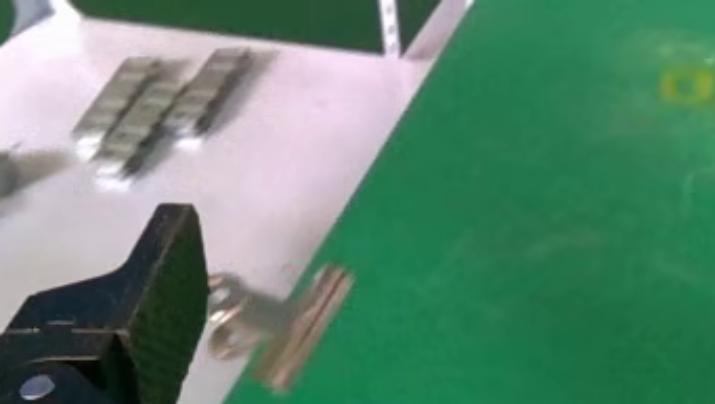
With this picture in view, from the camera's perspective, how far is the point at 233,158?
2.537 ft

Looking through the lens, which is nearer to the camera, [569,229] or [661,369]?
[661,369]

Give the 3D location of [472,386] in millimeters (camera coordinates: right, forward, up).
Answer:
(53, 411, -83)

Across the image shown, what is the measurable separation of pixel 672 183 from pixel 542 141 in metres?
0.080

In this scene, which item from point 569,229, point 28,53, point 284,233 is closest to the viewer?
point 569,229

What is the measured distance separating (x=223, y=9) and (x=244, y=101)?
1679 mm

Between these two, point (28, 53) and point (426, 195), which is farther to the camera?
point (28, 53)

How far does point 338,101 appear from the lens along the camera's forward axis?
2.689 feet

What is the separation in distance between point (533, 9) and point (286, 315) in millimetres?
321

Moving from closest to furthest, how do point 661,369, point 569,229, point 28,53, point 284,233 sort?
point 661,369 < point 569,229 < point 284,233 < point 28,53

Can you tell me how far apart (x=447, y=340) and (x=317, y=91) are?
44.3 cm

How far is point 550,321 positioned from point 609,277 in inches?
1.67

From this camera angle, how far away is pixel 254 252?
0.686 m

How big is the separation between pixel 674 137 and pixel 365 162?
28.7cm

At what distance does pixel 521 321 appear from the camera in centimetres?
43.5

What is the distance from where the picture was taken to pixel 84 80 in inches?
35.32

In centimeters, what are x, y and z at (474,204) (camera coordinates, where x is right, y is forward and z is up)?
(6.5, 50.1, -0.1)

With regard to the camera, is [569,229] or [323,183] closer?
[569,229]

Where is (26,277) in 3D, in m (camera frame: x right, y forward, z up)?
(-0.241, 0.690, -0.055)

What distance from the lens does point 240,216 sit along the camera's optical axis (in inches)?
28.25

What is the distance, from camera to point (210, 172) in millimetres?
764

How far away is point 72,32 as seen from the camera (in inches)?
38.38

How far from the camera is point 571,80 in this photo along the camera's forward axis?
0.578 metres
